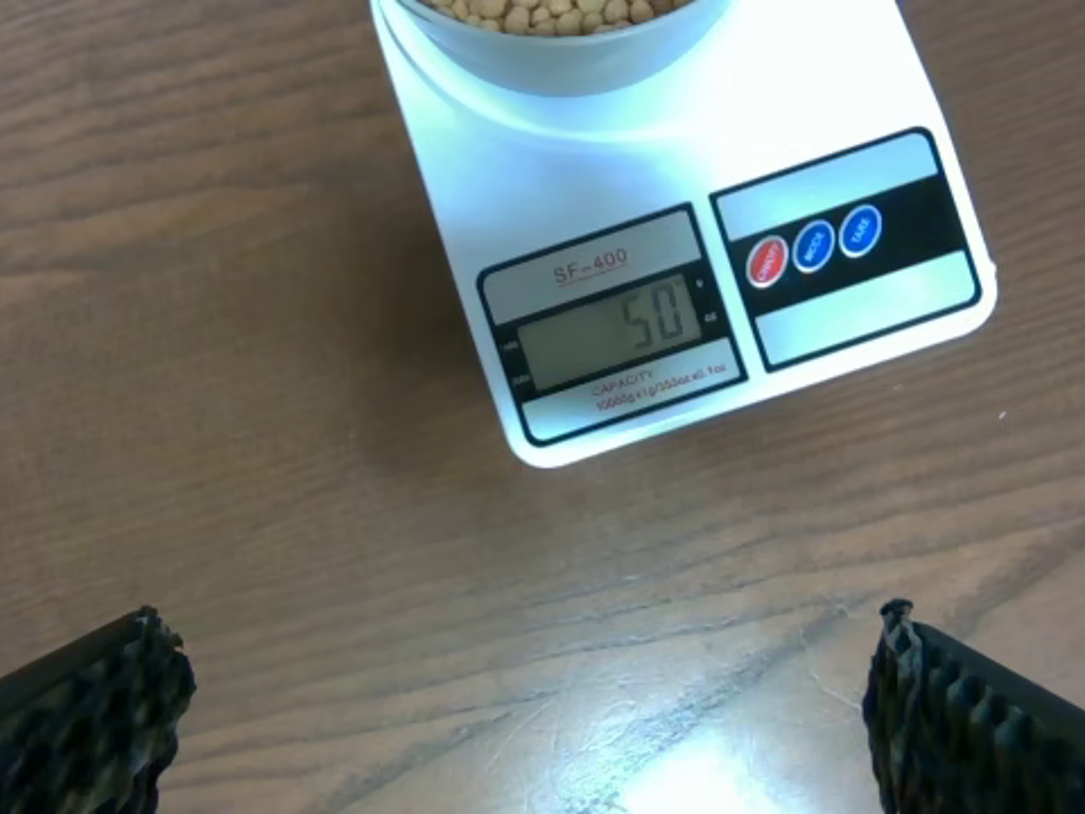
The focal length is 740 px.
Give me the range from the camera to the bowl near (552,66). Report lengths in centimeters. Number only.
18.2

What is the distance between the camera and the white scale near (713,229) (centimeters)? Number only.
21.6

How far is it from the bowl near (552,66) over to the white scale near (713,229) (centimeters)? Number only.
6.7

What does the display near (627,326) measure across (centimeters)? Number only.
1.9

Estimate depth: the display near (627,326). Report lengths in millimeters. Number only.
217

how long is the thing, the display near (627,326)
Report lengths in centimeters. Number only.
5.1

